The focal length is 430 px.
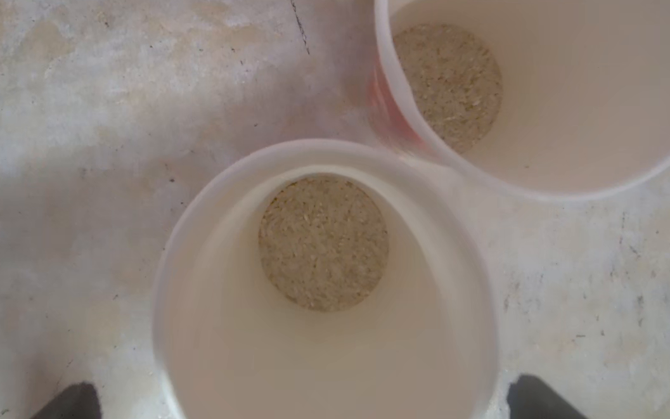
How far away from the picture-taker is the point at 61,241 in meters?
0.272

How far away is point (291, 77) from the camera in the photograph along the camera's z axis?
0.271 meters

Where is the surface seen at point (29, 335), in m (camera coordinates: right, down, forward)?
(-0.206, 0.078, 0.276)

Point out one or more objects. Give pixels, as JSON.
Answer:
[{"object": "open cup", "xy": [318, 395]}]

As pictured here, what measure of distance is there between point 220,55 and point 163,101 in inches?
1.86

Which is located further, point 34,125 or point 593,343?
point 593,343

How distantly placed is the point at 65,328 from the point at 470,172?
28.4 cm

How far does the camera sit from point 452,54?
0.725 ft

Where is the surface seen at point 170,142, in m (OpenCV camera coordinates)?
(-0.109, -0.042, 0.271)

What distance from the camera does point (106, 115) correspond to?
0.876ft

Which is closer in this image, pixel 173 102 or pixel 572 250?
pixel 173 102

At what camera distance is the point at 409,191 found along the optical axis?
11.3 centimetres

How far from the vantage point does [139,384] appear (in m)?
0.282

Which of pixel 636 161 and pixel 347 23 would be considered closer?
pixel 636 161

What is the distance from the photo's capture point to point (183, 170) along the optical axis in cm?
27.2

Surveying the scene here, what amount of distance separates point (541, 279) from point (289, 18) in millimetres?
226

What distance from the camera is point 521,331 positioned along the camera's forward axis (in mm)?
291
